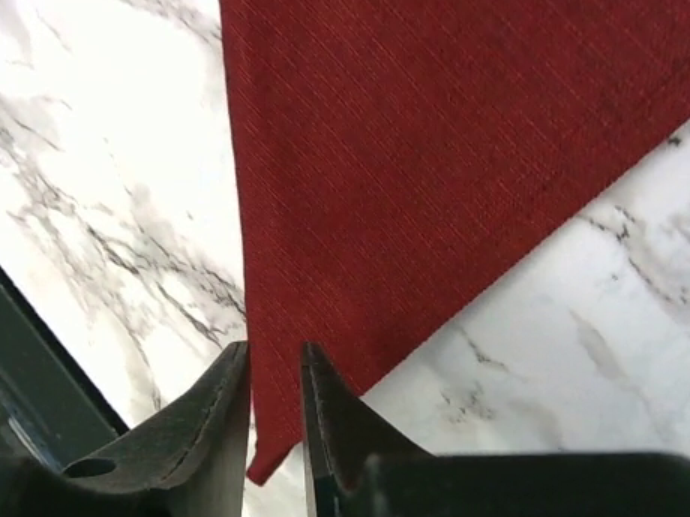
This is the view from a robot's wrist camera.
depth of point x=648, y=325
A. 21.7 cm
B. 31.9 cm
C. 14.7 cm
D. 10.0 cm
C
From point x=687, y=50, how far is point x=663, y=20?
0.8 cm
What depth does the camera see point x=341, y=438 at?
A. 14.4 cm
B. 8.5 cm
B
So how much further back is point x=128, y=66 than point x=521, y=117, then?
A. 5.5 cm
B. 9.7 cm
A
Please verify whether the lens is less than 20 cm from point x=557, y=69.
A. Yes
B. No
A
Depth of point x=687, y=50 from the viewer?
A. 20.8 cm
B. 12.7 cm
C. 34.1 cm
B
